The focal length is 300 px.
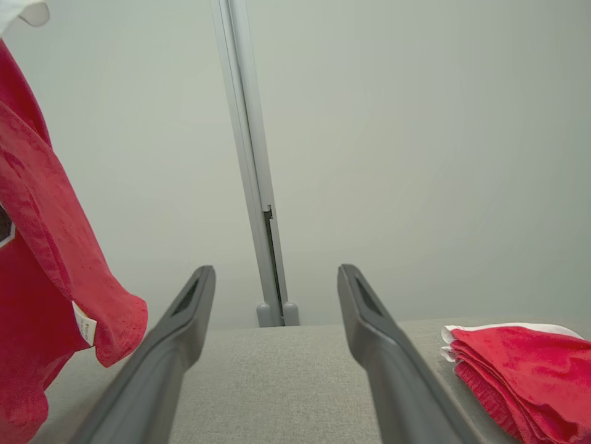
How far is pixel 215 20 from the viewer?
1.981 ft

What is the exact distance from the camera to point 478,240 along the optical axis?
683mm

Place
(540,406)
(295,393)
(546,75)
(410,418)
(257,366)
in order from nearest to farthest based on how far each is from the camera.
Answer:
(410,418)
(540,406)
(295,393)
(257,366)
(546,75)

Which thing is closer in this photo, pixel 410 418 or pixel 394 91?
pixel 410 418

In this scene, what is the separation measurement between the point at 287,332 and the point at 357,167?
380 millimetres

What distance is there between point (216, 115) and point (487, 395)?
640 mm

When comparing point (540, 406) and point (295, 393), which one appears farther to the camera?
point (295, 393)

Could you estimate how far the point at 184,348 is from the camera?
0.076m

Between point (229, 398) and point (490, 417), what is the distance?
0.242m

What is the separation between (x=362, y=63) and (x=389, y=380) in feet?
2.136

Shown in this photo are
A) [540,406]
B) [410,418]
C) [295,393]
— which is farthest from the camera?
[295,393]

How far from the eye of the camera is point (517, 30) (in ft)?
1.874

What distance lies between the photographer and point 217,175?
0.688 metres

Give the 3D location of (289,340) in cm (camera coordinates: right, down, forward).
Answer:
(-1.0, 16.5, 42.0)

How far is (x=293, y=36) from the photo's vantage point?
604 mm

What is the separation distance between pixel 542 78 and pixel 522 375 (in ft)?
1.927

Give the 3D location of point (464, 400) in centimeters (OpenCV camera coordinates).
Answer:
(15.5, 16.5, 28.7)

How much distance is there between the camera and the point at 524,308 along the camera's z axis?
713 millimetres

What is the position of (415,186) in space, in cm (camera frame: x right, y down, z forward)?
(25.0, -7.4, 66.3)

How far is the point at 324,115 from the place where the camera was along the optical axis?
0.639 meters

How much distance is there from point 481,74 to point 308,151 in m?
0.358

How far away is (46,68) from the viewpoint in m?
0.640

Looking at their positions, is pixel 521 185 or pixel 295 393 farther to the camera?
pixel 521 185
